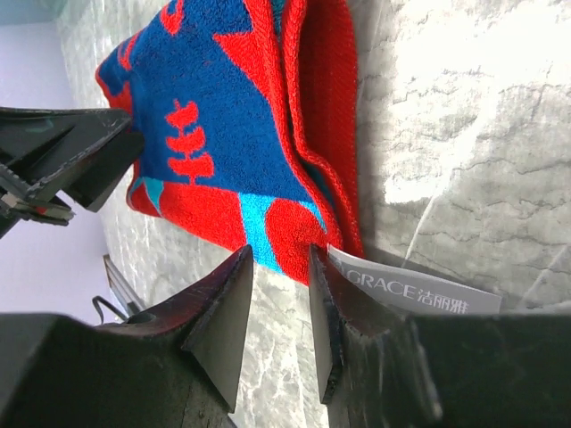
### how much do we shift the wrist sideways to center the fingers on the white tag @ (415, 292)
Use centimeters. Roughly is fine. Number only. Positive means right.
4

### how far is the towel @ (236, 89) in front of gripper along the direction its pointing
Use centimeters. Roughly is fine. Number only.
6

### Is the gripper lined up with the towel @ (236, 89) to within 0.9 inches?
no

